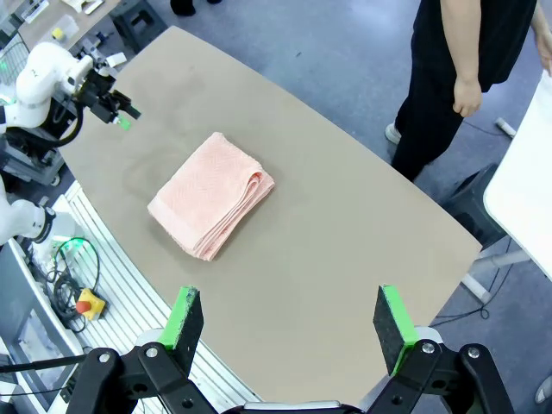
1. Let me know the depth of the towel located at <211, 195>. Answer in a sentence.
The camera sees the towel located at <211, 195> at a depth of 27.1 inches.
2. what depth is the counter located at <344, 233> at
Answer in a sentence.
The camera sees the counter located at <344, 233> at a depth of 27.0 inches.
3. whether the spot at <187, 200> is farther from the viewer than the spot at <372, 19>
no
4. Compare the spot at <153, 304> with the spot at <334, 74>: which one is closer to the camera? Answer in a sentence.
Of the spot at <153, 304> and the spot at <334, 74>, the camera is closer to the spot at <153, 304>.
5. How far are the counter located at <344, 233> and the towel located at <211, 195> from each other? Answer in a sentence.
Between the counter located at <344, 233> and the towel located at <211, 195>, the distance is 12.2 inches.
